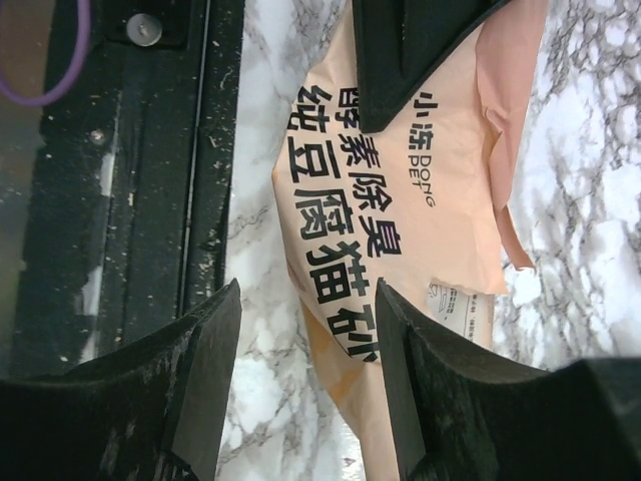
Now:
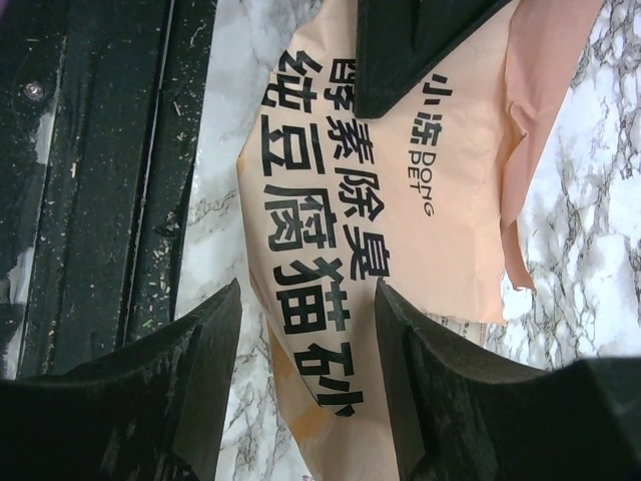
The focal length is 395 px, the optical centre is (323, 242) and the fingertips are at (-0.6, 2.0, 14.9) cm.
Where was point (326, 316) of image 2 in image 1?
[350, 285]
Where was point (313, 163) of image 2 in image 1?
[331, 170]
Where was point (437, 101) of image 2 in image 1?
[426, 113]
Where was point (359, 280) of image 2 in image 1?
[375, 257]
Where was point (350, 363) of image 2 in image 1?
[371, 320]
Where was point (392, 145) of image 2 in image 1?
[394, 152]
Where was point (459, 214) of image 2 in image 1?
[456, 204]
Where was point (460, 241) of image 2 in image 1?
[460, 225]
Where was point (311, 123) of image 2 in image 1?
[327, 140]
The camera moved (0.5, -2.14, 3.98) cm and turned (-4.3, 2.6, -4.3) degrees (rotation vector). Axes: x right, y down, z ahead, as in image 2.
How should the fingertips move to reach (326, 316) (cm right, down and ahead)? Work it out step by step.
Match in image 1: (350, 285)
Lens distortion: small
With the camera's turn undone = (350, 285) rotated by (4.3, -2.6, 4.3) degrees = (330, 256)
Disparity in y = 256 - 316 = -60 px
Pixels from centre = 256 - 242 = 14 px
Depth = (focal length * move down - pixels from centre * move ahead) / disparity = (395 * (-2.14) - 14 * 3.98) / (-60) = (-845.3 - 55.72) / (-60) = -901.02 / (-60) = 15.0 cm
Right of the camera = (x - centre x) * depth / focal length = (326 - 323) * 15.0 / 395 = 0.1 cm
Down from the camera = (y - centre y) * depth / focal length = (316 - 242) * 15.0 / 395 = 2.8 cm
From the fingertips = (right, down, depth) - fingertips = (0.1, 2.8, 15.0) - (-0.6, 2.0, 14.9) = (0.7, 0.8, 0.1) cm
Would the fingertips close on that exact spot? yes
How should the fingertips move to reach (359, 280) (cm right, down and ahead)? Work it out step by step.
Match in image 1: (375, 257)
Lens distortion: small
With the camera's turn undone = (375, 257) rotated by (4.3, -2.6, 4.3) degrees = (357, 231)
Disparity in y = 231 - 280 = -49 px
Pixels from centre = 231 - 242 = -11 px
Depth = (focal length * move down - pixels from centre * move ahead) / disparity = (395 * (-2.14) - (-11) * 3.98) / (-49) = (-845.3 - (-43.78)) / (-49) = -801.52 / (-49) = 16.4 cm
Right of the camera = (x - centre x) * depth / focal length = (359 - 323) * 16.4 / 395 = 1.5 cm
Down from the camera = (y - centre y) * depth / focal length = (280 - 242) * 16.4 / 395 = 1.6 cm
From the fingertips = (right, down, depth) - fingertips = (1.5, 1.6, 16.4) - (-0.6, 2.0, 14.9) = (2.1, -0.4, 1.5) cm
Would the fingertips close on that exact spot? maybe
